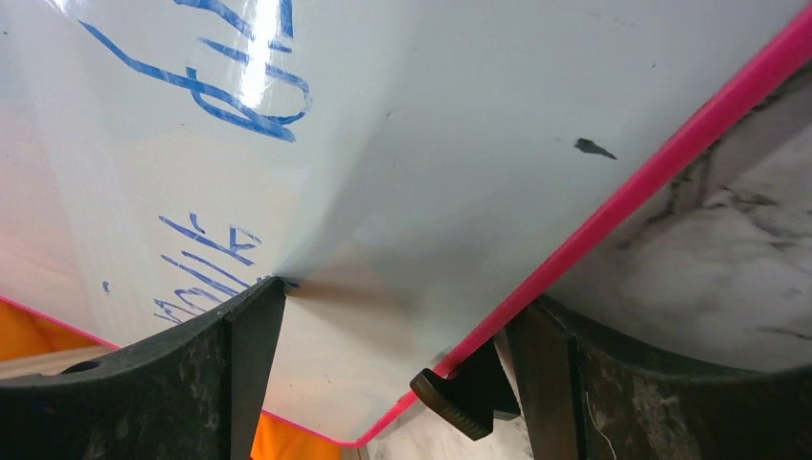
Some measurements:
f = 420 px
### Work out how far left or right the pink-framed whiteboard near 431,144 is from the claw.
That's 1.0 centimetres right.

